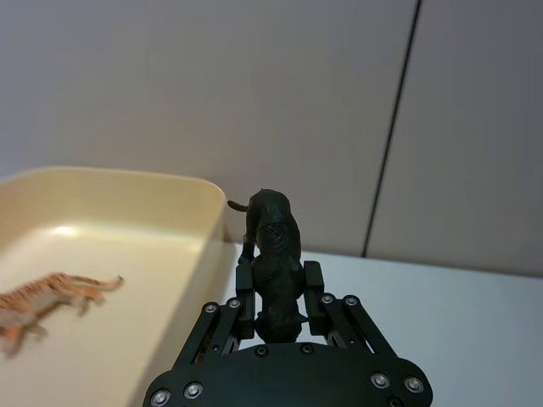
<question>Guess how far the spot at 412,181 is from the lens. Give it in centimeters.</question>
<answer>33.6 centimeters or so.</answer>
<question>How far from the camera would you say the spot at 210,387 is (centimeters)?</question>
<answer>It's 10.2 centimeters away.</answer>
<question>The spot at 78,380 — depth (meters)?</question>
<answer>About 0.255 meters.</answer>
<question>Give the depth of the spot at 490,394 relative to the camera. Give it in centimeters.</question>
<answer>About 26.8 centimeters.</answer>
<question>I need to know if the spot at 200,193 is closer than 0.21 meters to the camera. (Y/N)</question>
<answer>N.</answer>
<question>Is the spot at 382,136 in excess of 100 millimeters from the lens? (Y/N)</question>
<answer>Y.</answer>
